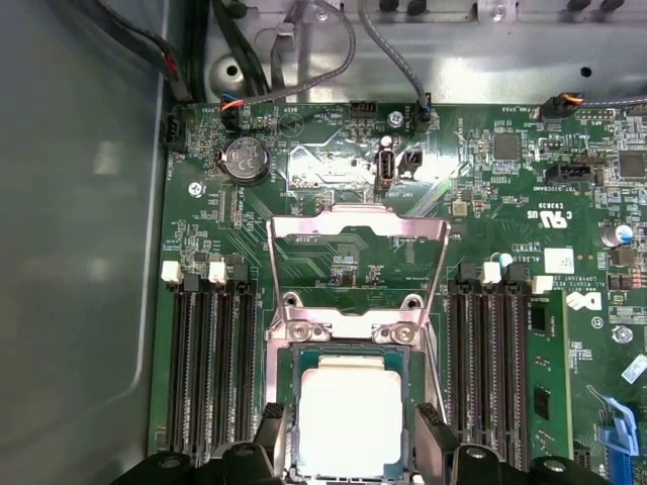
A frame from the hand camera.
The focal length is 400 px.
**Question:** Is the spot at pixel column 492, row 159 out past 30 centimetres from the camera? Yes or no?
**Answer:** no

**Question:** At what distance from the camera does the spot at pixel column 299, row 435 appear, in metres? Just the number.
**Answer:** 0.166

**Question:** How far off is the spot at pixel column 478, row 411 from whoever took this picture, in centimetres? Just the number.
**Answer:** 17.2

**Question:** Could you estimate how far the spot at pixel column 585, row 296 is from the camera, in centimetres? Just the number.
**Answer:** 17.8

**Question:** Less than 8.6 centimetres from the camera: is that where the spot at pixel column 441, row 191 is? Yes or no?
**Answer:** no

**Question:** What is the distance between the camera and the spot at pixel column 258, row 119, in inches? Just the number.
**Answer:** 7.6

